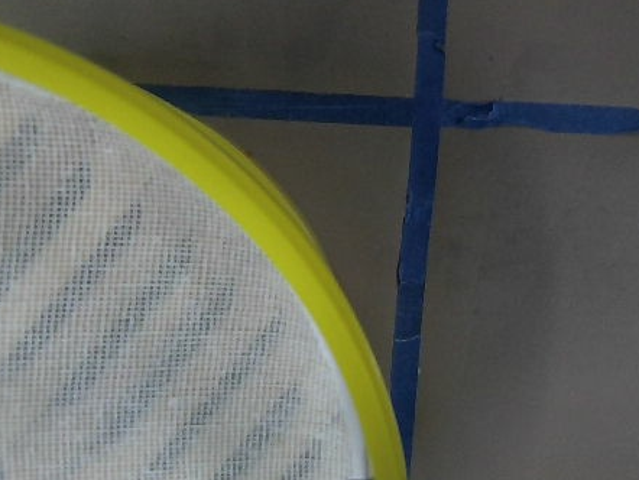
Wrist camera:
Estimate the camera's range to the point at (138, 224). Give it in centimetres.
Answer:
15.6 cm.
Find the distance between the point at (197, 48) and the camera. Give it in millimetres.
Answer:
238 mm.
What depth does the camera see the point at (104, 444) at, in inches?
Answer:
6.7 in.
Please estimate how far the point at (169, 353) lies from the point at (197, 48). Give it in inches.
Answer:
4.7 in.
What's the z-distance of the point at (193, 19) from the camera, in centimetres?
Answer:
23.6 cm.
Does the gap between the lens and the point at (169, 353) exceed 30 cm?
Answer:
No.
